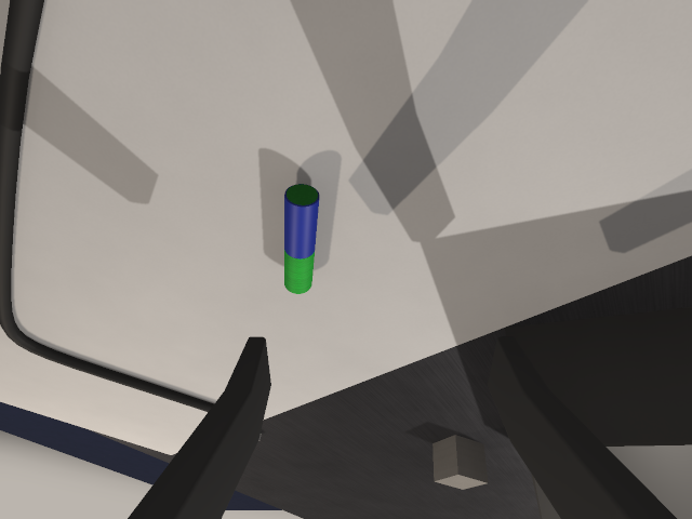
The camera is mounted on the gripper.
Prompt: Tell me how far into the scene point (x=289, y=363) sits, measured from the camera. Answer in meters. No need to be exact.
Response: It's 0.22 meters away.

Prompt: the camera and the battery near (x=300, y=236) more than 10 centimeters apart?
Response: Yes

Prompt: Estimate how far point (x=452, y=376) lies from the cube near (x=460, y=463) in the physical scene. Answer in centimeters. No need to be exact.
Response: Roughly 9 centimeters in a straight line.

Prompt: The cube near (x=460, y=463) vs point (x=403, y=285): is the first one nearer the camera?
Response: No

